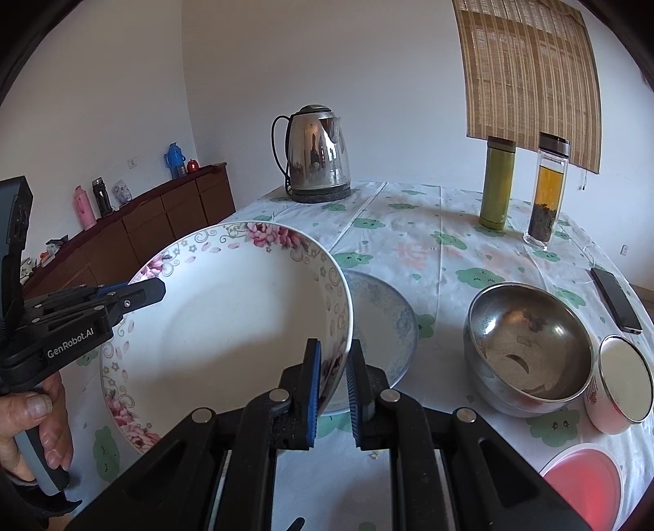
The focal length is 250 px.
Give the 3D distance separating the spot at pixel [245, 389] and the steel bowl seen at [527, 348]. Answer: Around 22.8 cm.
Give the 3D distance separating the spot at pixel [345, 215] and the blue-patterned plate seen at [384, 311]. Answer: Around 29.9 cm.
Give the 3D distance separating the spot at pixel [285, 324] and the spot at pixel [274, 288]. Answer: Around 2.9 cm.
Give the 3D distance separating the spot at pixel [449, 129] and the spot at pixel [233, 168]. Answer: Around 192.2 cm.
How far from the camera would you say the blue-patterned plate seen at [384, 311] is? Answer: Around 24.5 cm.
